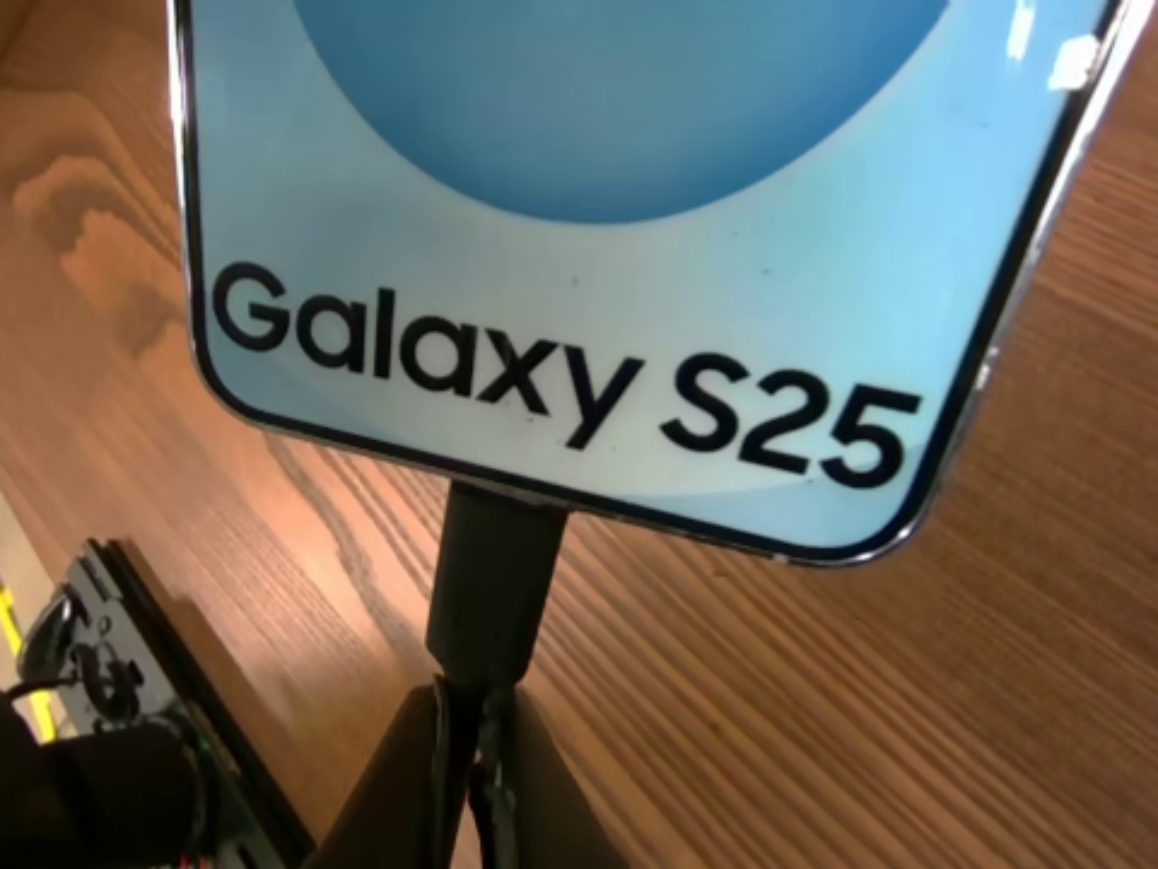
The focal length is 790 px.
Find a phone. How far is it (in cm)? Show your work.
Position in the image: (616, 240)
Edge pixels: (189, 282), (1026, 282)
Span in the image = 1026 - 189 = 837 px
Actual span ~ 6.9 cm
Depth = focal length * actual span / span in the image = 790 * 6.9 / 837 = 6.5 cm
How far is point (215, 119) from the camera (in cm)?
6.8
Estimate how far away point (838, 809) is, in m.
0.252
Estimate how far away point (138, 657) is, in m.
0.389
